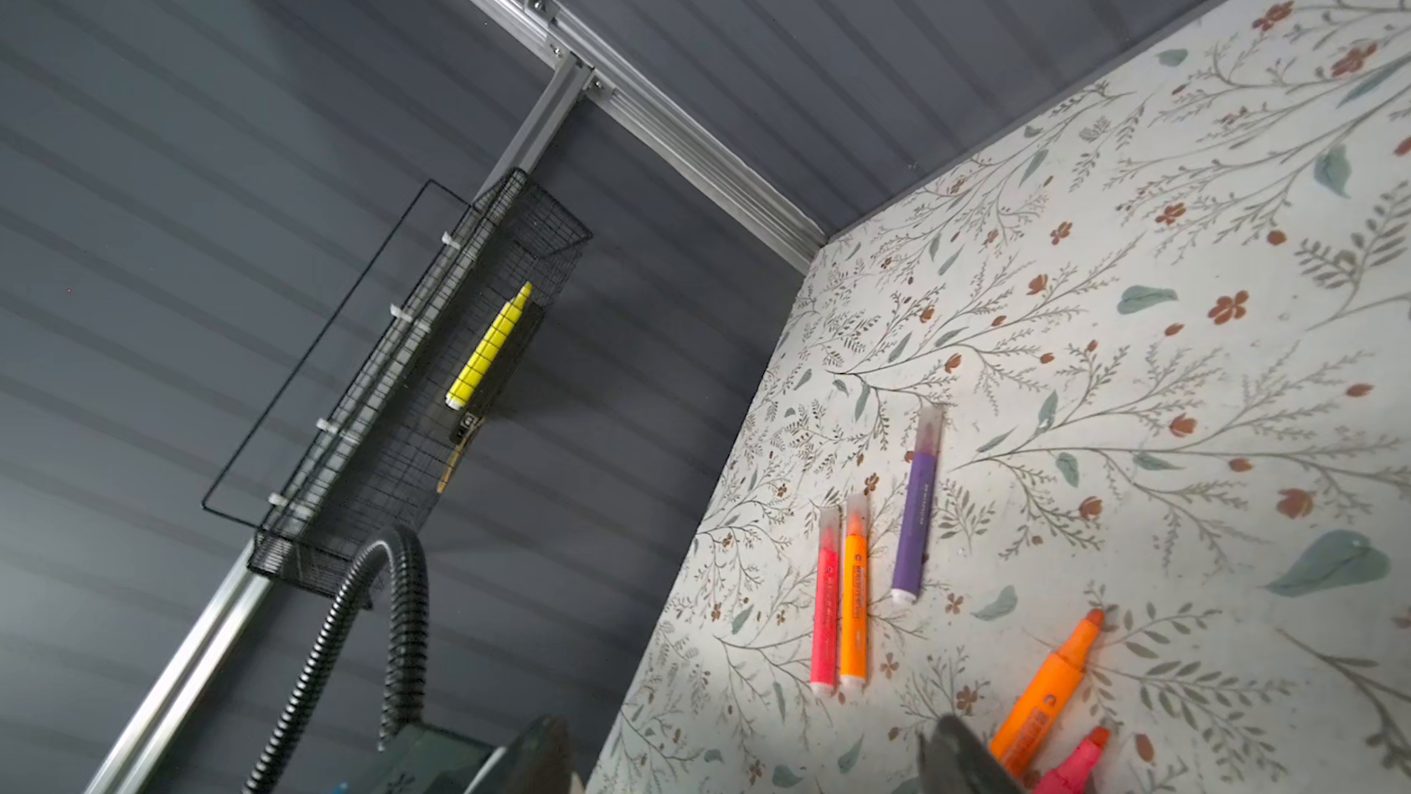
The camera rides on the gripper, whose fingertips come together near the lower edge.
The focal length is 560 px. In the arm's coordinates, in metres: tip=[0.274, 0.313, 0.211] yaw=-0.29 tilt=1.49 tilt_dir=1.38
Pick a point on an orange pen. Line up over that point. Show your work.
Orange pen: pixel (853, 568)
Spot straight below the gripper: below the picture
Gap right in the picture ≈ -0.111 m
Gap up in the picture ≈ 0.222 m
Picture right, in the arm's axes = (cos(yaw), sin(yaw)) = (cos(-0.29), sin(-0.29)) = (0.958, -0.286)
Picture up, in the arm's axes = (-sin(yaw), cos(yaw)) = (0.286, 0.958)
Move = gap right × picture right + gap up × picture up = -0.111 × (0.958, -0.286) + 0.222 × (0.286, 0.958) = (-0.043, 0.244) m
Goal = tip + move = (0.274, 0.313) + (-0.043, 0.244) = (0.231, 0.557) m
Length of the move = √((-0.043)² + 0.244²) = 0.248 m
Lined up before moving (within 0.02 m)? 0.248 ≥ 0.02, so no
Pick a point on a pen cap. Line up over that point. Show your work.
Pen cap: pixel (931, 414)
Spot straight below the gripper: below the picture
Gap right in the picture ≈ -0.017 m
Gap up in the picture ≈ 0.288 m
Picture right, in the arm's axes = (cos(yaw), sin(yaw)) = (cos(-0.29), sin(-0.29)) = (0.958, -0.286)
Picture up, in the arm's axes = (-sin(yaw), cos(yaw)) = (0.286, 0.958)
Move = gap right × picture right + gap up × picture up = -0.017 × (0.958, -0.286) + 0.288 × (0.286, 0.958) = (0.066, 0.281) m
Goal = tip + move = (0.274, 0.313) + (0.066, 0.281) = (0.340, 0.594) m
Length of the move = √(0.066² + 0.281²) = 0.289 m
Lined up before moving (within 0.02 m)? 0.289 ≥ 0.02, so no
